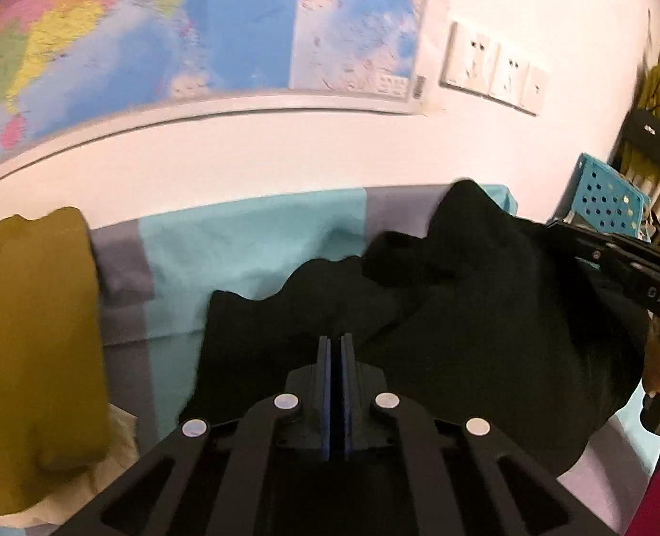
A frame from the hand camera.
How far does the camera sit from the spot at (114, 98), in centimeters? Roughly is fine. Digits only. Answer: 16
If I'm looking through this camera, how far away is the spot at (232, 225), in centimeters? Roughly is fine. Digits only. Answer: 28
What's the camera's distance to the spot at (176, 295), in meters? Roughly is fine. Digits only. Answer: 0.24
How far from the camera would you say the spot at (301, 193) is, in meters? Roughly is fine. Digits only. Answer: 0.31
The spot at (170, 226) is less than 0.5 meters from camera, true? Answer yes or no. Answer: Yes.
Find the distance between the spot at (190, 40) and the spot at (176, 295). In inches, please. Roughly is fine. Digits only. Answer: 9
